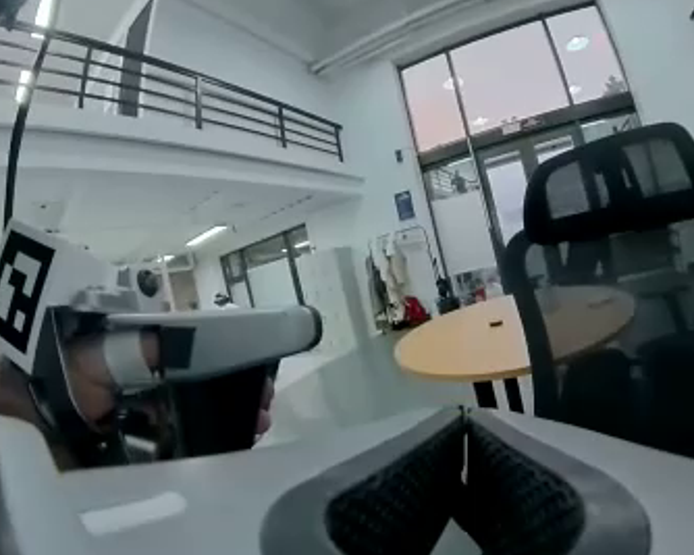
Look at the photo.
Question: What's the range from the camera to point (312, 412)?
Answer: Approximately 295.5 cm

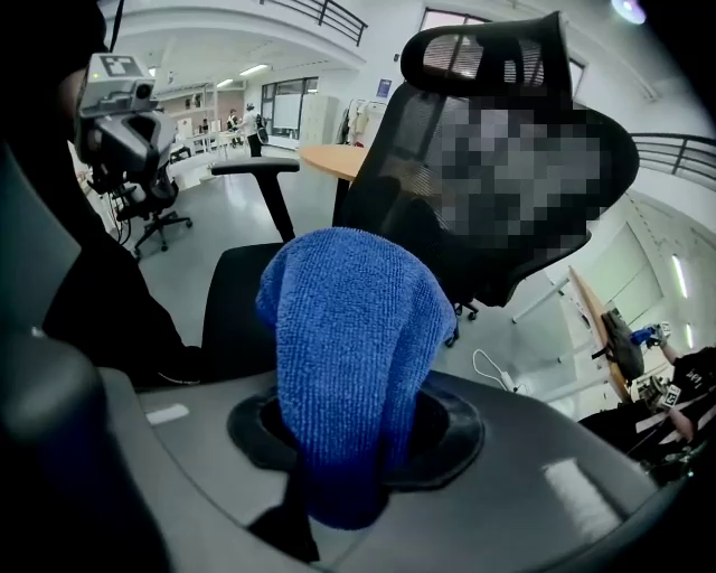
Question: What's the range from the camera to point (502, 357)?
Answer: Approximately 103.4 cm

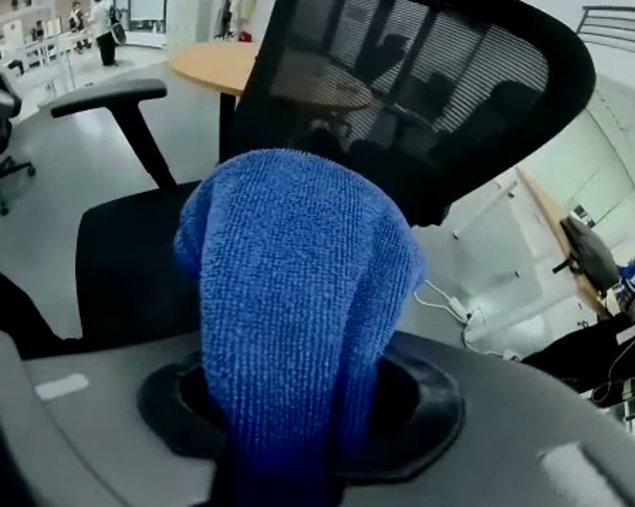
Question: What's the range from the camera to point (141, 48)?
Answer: Approximately 251.8 cm

